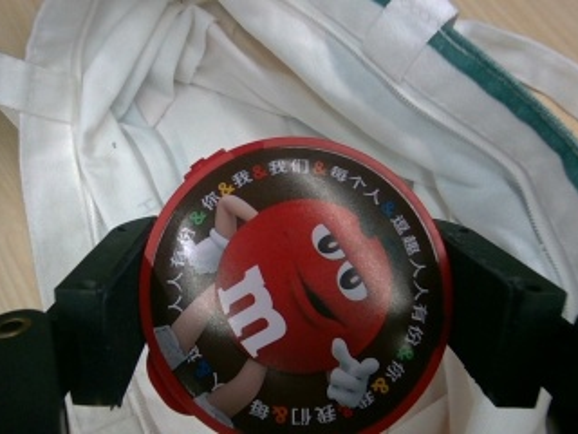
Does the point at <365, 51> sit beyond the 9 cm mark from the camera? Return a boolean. True
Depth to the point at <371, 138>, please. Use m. 0.22 m
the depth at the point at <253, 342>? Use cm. 8 cm
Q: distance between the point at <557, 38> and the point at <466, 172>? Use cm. 18 cm
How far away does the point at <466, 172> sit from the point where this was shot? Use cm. 19 cm
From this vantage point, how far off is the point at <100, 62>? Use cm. 20 cm
